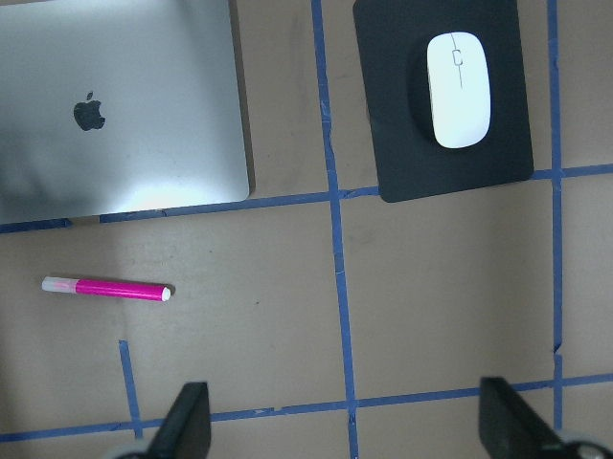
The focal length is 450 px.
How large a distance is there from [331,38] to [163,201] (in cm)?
24.1

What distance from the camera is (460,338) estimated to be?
1.642ft

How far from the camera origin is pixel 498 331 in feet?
1.641

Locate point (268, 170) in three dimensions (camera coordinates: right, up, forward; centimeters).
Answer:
(-4.2, 6.2, 46.9)

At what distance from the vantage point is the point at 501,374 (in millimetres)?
508

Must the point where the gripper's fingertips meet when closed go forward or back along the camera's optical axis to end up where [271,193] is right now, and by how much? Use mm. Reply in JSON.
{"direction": "forward", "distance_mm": 313}

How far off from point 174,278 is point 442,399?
1.087 feet

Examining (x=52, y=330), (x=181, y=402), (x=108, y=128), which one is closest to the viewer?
(x=181, y=402)

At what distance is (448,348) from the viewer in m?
0.502

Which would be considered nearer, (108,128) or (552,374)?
(108,128)

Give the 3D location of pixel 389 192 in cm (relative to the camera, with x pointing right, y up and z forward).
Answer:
(8.6, 3.9, 47.4)

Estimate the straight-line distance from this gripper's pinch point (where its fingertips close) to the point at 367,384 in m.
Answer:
0.370

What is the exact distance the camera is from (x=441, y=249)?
1.592 feet

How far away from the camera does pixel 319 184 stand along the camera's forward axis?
18.59 inches

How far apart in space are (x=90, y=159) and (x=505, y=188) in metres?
0.437

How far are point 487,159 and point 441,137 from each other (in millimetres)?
61

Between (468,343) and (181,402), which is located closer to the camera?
(181,402)

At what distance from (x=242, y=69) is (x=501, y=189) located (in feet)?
0.984

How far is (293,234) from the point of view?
48.0 cm

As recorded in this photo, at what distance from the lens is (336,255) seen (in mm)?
484

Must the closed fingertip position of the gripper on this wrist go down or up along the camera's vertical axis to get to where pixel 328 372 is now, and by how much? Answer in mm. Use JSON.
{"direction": "down", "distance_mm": 104}

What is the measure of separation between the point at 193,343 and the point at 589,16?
0.543 m

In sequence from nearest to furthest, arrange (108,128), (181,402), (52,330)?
(181,402), (108,128), (52,330)

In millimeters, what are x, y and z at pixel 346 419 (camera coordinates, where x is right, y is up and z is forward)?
(43, -219, 512)

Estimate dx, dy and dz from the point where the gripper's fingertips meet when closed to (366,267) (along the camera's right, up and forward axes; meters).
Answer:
(0.051, 0.016, 0.326)

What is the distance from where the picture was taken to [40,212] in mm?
466
